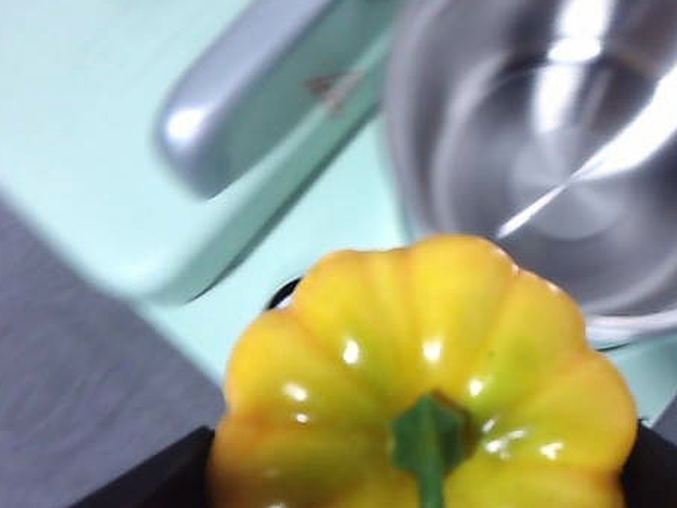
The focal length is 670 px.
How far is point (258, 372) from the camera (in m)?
0.103
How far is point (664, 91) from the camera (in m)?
0.274
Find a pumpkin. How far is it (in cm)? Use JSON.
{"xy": [425, 436], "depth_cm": 9.1}
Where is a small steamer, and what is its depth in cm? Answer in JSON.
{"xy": [628, 111], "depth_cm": 28.3}
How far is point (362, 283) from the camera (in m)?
0.107
